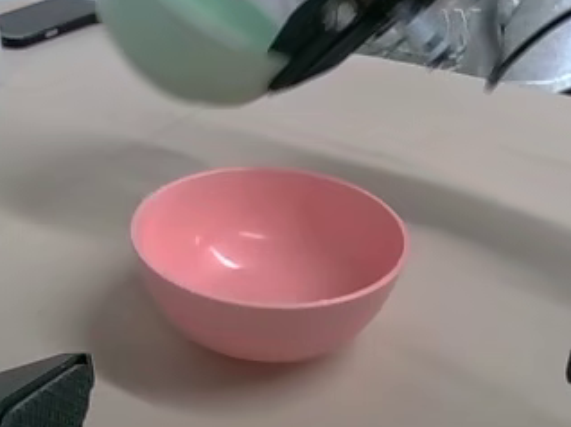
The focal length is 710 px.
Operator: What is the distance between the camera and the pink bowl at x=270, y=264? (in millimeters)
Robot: Approx. 399 millimeters
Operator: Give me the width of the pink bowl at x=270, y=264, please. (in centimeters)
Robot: Approx. 12.1 centimeters
